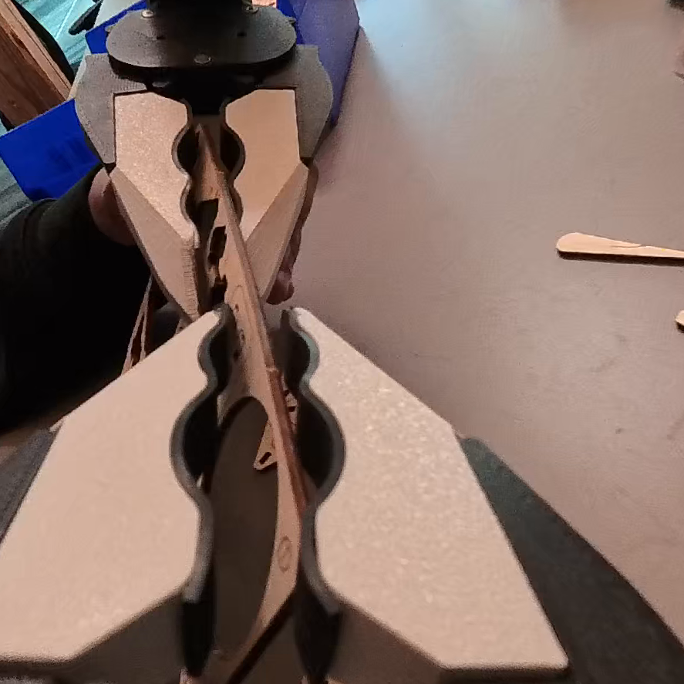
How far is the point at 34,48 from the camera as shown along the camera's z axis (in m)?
1.72

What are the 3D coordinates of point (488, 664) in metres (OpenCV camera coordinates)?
(0.014, 0.033, 0.065)

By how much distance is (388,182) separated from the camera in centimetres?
39.0

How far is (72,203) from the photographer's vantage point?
0.33 metres

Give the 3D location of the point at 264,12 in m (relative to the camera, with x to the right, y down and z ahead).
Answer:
(-0.034, -0.131, 0.252)

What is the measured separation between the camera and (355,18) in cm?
56.7

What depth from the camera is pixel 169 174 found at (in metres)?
0.19

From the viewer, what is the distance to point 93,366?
0.38m

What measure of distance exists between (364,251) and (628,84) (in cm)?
16.1

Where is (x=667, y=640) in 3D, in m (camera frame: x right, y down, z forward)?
(0.034, 0.032, 0.070)

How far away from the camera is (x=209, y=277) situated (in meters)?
0.18

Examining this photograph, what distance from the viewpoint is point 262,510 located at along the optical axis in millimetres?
256

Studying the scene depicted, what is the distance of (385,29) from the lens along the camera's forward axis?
1.838 feet
